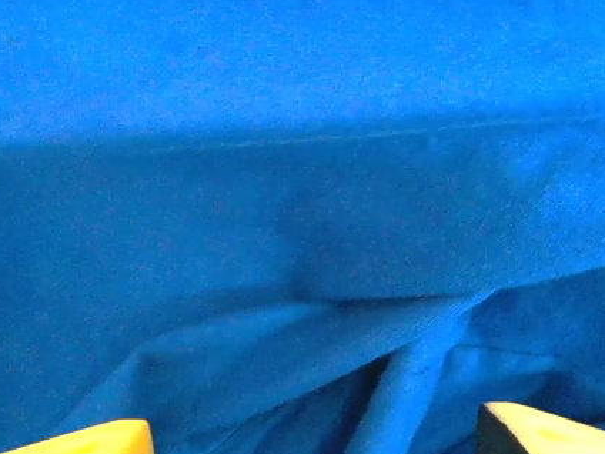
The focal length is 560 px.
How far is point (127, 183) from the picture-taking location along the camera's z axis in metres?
0.139

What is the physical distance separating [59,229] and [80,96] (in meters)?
0.034

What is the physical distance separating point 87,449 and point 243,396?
0.235 ft

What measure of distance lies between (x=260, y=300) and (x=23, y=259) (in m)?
0.061

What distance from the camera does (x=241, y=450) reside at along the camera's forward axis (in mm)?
149

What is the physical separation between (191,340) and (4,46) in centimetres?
9.2

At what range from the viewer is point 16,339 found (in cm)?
14.3

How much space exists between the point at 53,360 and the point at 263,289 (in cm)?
5.7

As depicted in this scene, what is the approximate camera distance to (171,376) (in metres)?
0.146

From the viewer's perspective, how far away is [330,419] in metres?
0.148

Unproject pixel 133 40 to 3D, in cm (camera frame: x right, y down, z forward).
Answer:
(-4.3, -4.7, 14.1)

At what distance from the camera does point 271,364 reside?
14.4 centimetres

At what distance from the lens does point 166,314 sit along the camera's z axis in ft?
0.476

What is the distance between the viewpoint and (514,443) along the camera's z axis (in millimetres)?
77

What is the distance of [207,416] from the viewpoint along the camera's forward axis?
0.144 meters

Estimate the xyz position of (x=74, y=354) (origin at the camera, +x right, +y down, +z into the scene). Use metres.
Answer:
(-0.059, 0.033, 0.144)

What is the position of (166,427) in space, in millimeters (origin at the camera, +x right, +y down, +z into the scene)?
(-35, 52, 146)

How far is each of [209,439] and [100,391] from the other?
0.030 m
